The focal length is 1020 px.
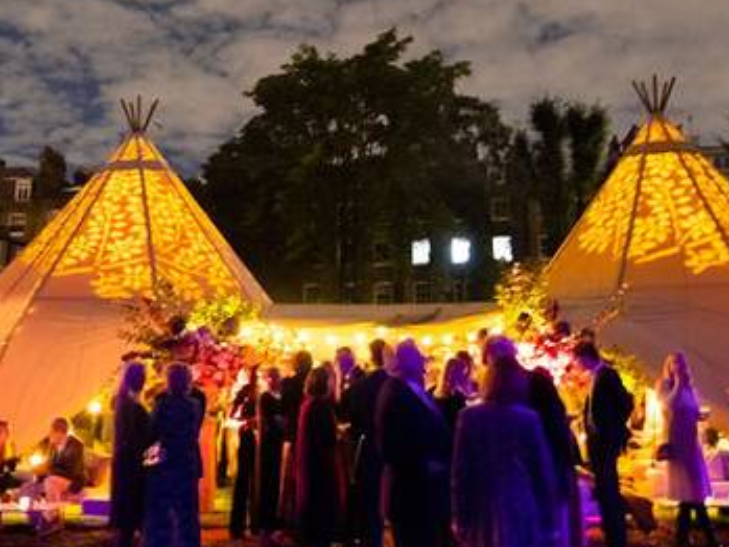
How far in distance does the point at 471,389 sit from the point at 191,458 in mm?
2828

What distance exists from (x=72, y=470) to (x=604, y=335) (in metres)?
6.55

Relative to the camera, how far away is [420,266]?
36939 millimetres

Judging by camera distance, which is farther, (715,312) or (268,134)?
(268,134)

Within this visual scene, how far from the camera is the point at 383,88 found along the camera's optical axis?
31.0 m

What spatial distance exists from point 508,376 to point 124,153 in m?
10.6

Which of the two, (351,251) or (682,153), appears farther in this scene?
(351,251)

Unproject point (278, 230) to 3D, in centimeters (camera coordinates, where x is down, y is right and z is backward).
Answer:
(-157, -296, -3557)

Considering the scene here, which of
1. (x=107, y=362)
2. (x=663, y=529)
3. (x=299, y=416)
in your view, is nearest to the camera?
(x=299, y=416)

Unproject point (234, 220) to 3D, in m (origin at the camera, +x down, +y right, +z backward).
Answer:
(-2.17, -5.03, -39.94)

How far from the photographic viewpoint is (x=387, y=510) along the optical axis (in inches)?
215

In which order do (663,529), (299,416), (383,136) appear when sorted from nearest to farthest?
(299,416) < (663,529) < (383,136)

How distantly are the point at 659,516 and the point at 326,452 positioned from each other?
15.3ft

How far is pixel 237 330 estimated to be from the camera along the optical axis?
39.9 feet

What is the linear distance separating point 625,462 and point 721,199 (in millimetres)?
3792

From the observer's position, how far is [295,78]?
31.5 m

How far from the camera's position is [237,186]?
39246mm

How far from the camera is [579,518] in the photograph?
7.75 meters

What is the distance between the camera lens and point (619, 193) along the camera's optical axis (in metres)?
14.1

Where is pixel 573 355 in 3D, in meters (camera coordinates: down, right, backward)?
(0.73, 1.93, -9.62)

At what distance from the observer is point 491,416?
16.1 feet

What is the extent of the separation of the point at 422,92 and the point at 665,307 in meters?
19.2

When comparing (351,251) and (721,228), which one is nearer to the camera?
(721,228)
